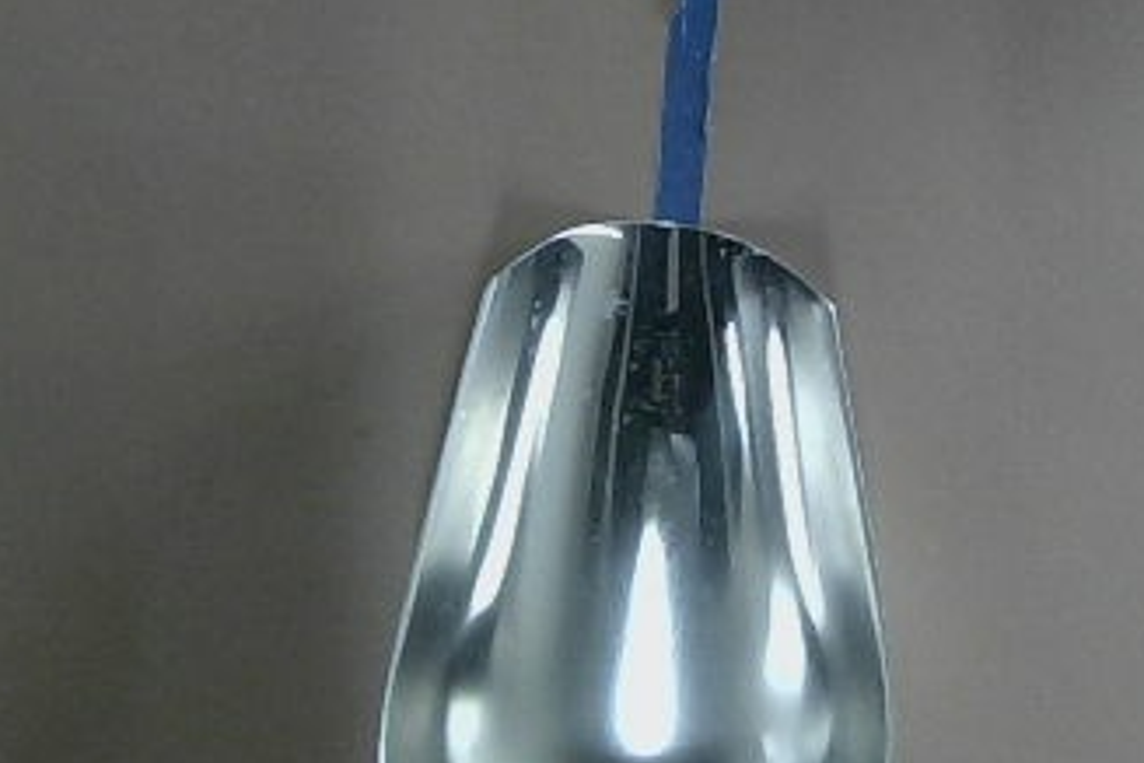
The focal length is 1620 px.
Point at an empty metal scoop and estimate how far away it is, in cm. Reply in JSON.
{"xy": [634, 628], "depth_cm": 31.6}
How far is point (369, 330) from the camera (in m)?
0.340
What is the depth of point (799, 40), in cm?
34.4
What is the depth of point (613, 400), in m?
0.325
